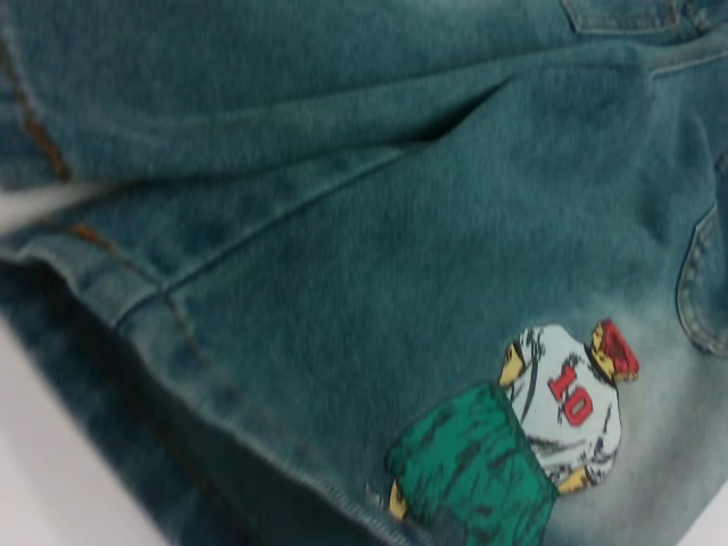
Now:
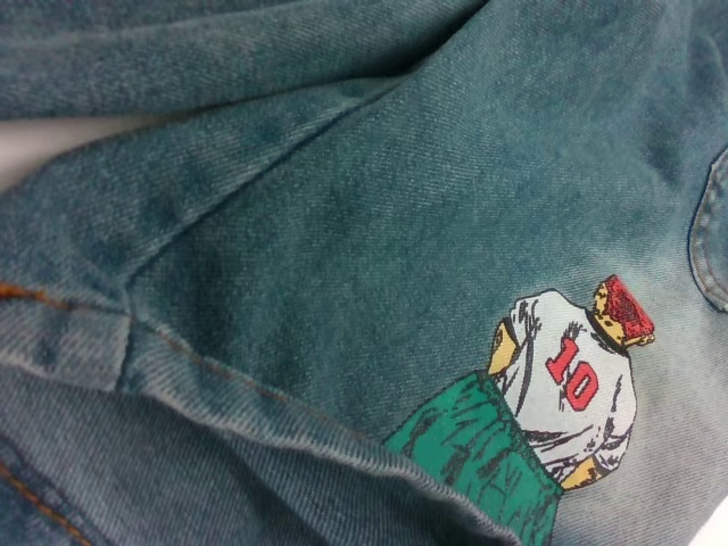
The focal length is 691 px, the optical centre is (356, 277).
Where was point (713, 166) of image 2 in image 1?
[697, 227]
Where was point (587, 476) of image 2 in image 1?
[579, 483]
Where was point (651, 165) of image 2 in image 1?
[642, 225]
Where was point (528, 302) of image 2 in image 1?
[534, 330]
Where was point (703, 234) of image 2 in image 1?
[689, 287]
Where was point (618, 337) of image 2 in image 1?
[609, 371]
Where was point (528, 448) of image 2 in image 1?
[530, 452]
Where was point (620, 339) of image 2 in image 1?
[611, 374]
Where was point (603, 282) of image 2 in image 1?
[599, 324]
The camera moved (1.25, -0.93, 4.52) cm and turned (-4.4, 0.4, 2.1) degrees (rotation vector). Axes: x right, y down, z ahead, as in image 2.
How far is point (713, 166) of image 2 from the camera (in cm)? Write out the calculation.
Same point in image 1: (697, 227)
Lens distortion: small
Without the rotation = (697, 227) rotated by (4.4, -0.4, -2.1) degrees = (691, 161)
Shift in x = 691 − 713 = -22 px
Pixels from centre = 691 − 356 = 335 px
Depth = (focal length × move right − pixels from centre × move ahead) ÷ shift = (691 × 1.25 − 335 × 4.52) ÷ (-22) = (863.75 − 1514.2) ÷ (-22) = -650.45 ÷ (-22) = 29.6 cm
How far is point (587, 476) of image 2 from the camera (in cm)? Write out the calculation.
Same point in image 1: (579, 483)
Lens distortion: small
Without the rotation = (579, 483) rotated by (4.4, -0.4, -2.1) degrees = (576, 418)
Shift in y = 418 − 476 = -58 px
Pixels from centre = 418 − 277 = 141 px
Depth = (focal length × move down − pixels from centre × move ahead) ÷ shift = (691 × (-0.93) − 141 × 4.52) ÷ (-58) = (-642.63 − 637.32) ÷ (-58) = -1279.95 ÷ (-58) = 22.1 cm
